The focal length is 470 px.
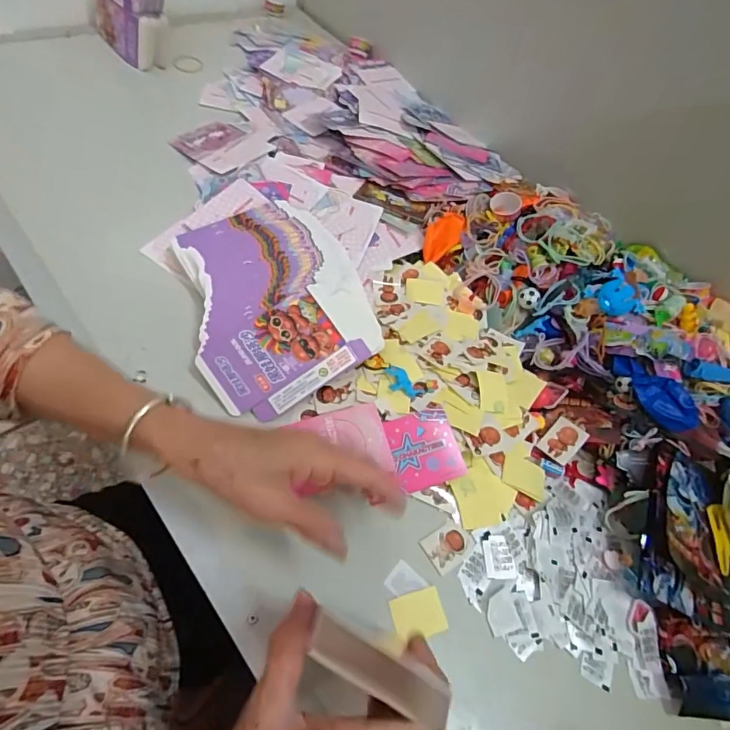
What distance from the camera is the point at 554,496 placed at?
0.408 meters

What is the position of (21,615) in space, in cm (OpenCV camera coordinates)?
(-17.6, 12.8, 23.8)

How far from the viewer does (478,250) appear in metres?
0.531

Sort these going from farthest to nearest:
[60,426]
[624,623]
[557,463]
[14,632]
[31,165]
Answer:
1. [60,426]
2. [31,165]
3. [557,463]
4. [624,623]
5. [14,632]

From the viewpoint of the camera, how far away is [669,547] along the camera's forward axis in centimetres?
36.5

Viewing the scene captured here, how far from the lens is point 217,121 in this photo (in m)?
0.624

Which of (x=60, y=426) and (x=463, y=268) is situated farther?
(x=60, y=426)

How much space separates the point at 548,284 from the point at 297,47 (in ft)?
1.934

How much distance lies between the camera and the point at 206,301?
431 mm

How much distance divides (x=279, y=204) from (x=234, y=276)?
0.367ft

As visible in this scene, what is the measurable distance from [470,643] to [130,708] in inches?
9.52

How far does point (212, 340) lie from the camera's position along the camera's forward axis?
41.2cm

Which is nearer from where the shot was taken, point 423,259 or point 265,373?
point 265,373

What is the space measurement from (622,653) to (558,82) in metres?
0.728

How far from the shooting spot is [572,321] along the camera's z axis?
1.563 ft

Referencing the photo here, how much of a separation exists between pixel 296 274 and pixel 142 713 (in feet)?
1.208

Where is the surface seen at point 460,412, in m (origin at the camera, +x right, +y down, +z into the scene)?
(0.086, 0.043, 0.421)

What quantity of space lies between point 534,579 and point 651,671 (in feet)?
0.347

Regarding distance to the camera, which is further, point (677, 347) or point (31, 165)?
point (31, 165)

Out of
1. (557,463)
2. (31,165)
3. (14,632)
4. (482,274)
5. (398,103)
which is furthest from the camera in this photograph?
(398,103)

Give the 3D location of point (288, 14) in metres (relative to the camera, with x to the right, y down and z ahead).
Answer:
(-0.138, -0.633, 0.841)

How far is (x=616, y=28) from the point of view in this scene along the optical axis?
22.64 inches

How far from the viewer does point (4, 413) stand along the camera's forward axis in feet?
1.042
